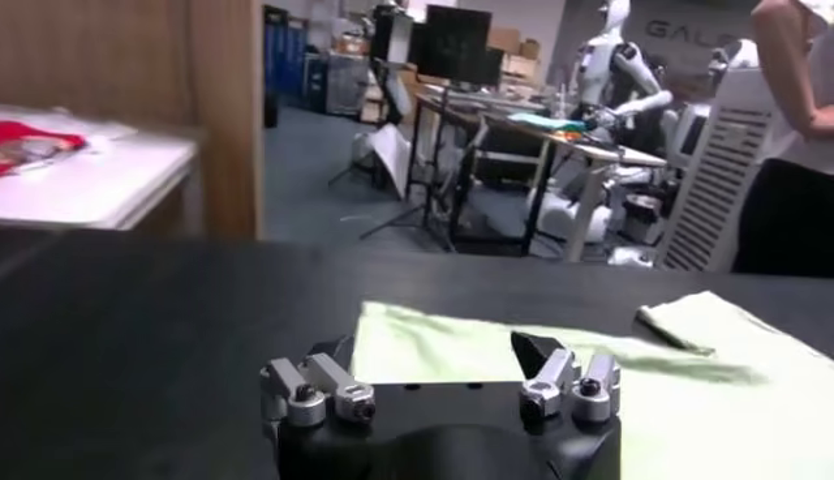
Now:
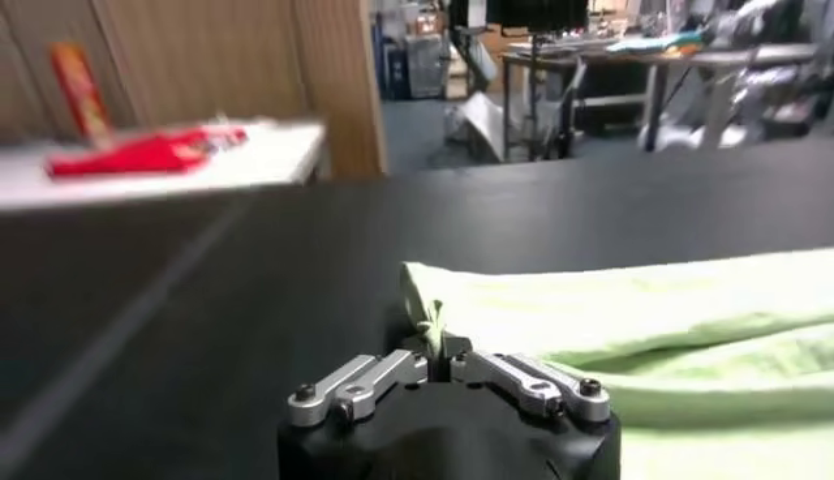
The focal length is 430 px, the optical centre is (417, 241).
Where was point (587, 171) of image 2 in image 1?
[446, 271]
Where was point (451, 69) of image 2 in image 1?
[368, 94]
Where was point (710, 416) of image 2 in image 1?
out of view
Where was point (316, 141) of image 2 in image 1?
[172, 165]
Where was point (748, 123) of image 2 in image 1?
[614, 205]
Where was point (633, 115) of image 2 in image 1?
[527, 176]
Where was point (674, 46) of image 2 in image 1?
[562, 130]
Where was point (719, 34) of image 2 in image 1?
[601, 124]
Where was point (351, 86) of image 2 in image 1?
[235, 108]
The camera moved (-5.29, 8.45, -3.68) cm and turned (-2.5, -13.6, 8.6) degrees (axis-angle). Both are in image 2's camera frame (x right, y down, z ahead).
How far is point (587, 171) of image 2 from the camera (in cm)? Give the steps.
Match in image 1: (446, 271)
Lens distortion: small
Corrected for the turn = (446, 271) rotated by (2.5, 13.6, -8.6) degrees = (555, 240)
Disparity in y = 240 - 171 = 69 px
Pixels from centre = 240 - 241 = -1 px
Depth = (focal length * move down - pixels from centre * move ahead) / disparity = (430 * 8.45 - (-1) * (-3.68)) / 69 = (3633.5 - 3.68) / 69 = 3629.82 / 69 = 52.6 cm
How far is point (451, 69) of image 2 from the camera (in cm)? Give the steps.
Match in image 1: (368, 94)
Lens distortion: small
Corrected for the turn = (368, 94) rotated by (2.5, 13.6, -8.6) degrees = (447, 75)
Disparity in y = 75 - 69 = 6 px, too small to triangulate
Estimated depth ≈ 574.1 cm
